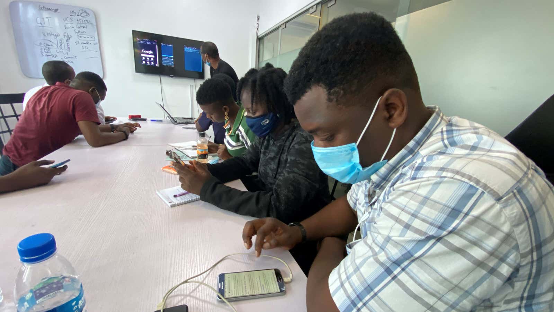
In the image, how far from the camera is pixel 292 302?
0.53 metres

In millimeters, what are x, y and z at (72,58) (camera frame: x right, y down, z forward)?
(-3030, -1439, 3533)

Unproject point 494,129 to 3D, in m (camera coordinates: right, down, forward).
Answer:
(0.95, -0.12, 1.05)

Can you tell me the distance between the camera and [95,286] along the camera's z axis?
525 millimetres

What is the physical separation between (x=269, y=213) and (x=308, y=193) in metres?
0.17

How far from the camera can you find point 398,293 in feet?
1.28

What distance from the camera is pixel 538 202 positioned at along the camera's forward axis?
381 millimetres

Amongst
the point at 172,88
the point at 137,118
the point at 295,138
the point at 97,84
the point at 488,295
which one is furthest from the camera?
the point at 172,88

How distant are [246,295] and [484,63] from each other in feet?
4.40

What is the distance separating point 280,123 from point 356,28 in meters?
0.69

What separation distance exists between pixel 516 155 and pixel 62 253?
1.02 metres

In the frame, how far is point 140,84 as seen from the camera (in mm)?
4016

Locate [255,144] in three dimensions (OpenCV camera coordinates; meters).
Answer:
(-0.13, -0.07, 1.44)

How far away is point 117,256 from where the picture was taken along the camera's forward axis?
0.62 meters

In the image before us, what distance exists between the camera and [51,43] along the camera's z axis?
342 cm

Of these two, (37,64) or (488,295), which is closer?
(488,295)

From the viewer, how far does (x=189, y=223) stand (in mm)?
804

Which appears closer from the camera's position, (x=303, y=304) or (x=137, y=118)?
(x=303, y=304)

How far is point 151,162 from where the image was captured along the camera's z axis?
1435 mm

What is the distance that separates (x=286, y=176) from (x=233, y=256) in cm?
37

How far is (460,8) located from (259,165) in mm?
1261

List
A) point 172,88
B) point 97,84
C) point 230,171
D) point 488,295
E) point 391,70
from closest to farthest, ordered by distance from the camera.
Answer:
1. point 488,295
2. point 391,70
3. point 230,171
4. point 97,84
5. point 172,88

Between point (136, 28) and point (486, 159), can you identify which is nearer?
point (486, 159)
